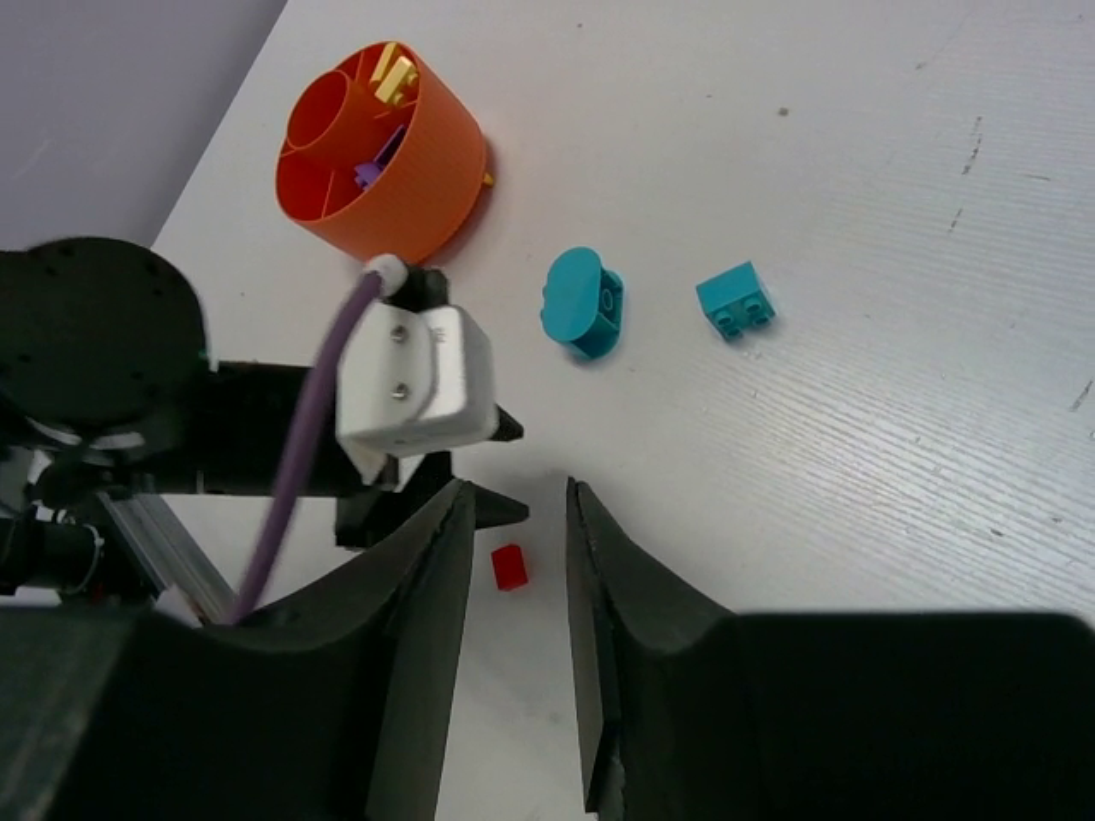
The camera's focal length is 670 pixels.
If tape were laid horizontally from the left edge of the picture, which would it reach using less tape, the small teal brick at (x=736, y=300) or the red lego at (x=509, y=567)?
Answer: the red lego
Reading the image from its top edge downward, does the red lego at (x=509, y=567) come after the teal rounded lego at (x=582, y=303)?
Answer: yes
To widen the gap between the red lego at (x=509, y=567) and the small teal brick at (x=736, y=300) by moving only the red lego at (x=509, y=567), should it be shoved left or right in the image?
Answer: left
